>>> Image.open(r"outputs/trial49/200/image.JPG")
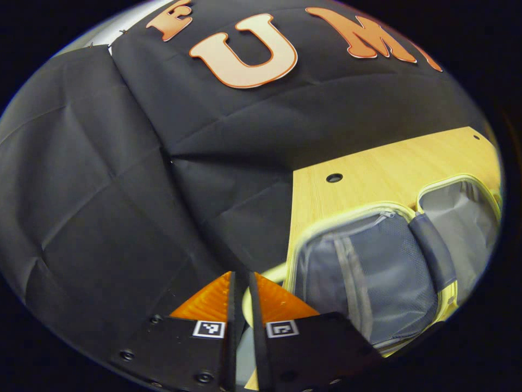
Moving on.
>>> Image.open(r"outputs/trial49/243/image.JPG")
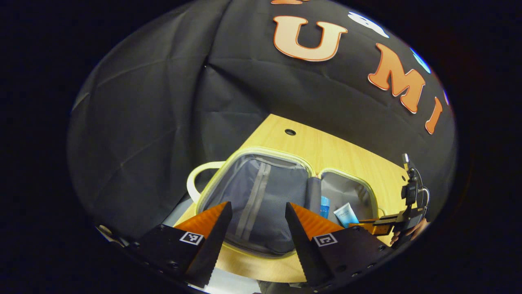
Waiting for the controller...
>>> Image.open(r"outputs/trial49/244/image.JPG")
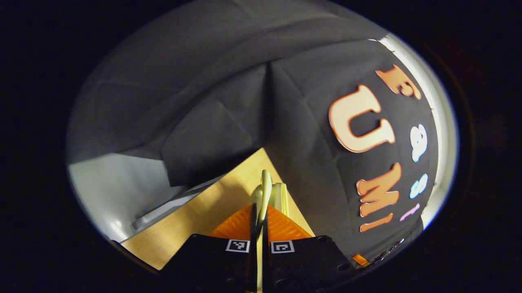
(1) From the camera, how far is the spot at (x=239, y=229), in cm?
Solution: 9.0
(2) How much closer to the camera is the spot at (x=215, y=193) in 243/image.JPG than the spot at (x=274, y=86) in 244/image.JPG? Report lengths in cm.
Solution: 35.0
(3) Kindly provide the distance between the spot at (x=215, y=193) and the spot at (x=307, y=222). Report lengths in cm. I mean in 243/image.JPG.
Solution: 22.7
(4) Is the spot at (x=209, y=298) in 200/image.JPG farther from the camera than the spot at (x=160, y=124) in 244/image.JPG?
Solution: No
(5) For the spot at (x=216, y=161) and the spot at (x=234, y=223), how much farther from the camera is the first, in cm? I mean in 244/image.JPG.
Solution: 74.9
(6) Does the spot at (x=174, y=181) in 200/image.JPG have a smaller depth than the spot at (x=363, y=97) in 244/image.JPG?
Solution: No
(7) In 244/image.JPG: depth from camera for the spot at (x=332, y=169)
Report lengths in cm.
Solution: 65.2
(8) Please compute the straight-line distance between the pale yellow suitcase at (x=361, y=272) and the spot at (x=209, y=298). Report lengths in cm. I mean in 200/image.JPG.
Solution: 26.1
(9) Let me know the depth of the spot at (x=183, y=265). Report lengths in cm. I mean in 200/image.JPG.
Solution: 63.4
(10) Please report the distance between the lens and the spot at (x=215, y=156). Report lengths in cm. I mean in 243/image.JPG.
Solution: 100.0
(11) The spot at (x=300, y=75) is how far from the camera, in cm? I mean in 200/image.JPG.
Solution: 41.7
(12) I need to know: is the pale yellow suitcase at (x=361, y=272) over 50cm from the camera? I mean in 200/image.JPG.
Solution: No
